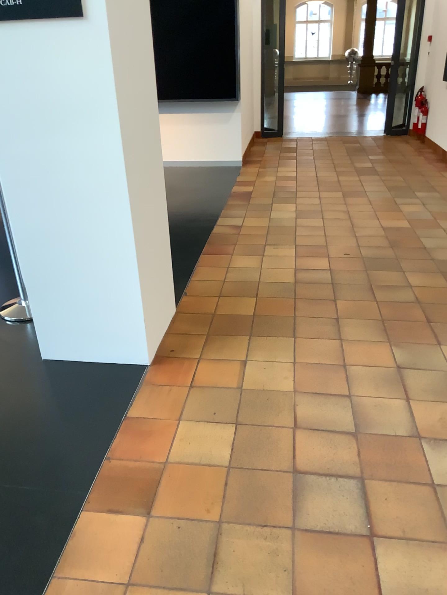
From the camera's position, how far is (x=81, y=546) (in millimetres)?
1630

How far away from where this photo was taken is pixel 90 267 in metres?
2.35

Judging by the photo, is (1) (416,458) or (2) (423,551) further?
(1) (416,458)

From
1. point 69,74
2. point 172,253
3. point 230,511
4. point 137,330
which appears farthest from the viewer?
point 172,253

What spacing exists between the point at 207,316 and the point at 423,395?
1321 millimetres

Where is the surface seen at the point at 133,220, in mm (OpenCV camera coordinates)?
(-405, -317, 2232)

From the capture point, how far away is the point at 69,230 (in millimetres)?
2275

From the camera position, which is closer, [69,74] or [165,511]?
[165,511]

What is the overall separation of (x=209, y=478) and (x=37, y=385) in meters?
1.06

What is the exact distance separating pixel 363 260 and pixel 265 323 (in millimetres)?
1229

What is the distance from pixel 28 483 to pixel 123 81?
63.9 inches

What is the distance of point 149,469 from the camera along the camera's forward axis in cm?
191

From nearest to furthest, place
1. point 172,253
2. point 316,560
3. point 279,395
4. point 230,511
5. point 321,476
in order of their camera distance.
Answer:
point 316,560 → point 230,511 → point 321,476 → point 279,395 → point 172,253

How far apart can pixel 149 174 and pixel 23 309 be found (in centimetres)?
130

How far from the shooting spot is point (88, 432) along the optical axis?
2.12 m

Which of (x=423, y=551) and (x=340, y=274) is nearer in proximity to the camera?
(x=423, y=551)

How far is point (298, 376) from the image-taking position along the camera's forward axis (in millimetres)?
2430

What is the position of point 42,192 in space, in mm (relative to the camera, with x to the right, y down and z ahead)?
(-807, -439, 2211)

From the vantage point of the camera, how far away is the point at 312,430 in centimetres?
208

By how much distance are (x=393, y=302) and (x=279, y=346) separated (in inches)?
36.0

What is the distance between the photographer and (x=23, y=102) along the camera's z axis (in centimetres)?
204

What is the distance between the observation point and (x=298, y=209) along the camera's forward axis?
4.93 m

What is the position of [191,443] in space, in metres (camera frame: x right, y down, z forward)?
(-0.13, 0.63, 2.03)
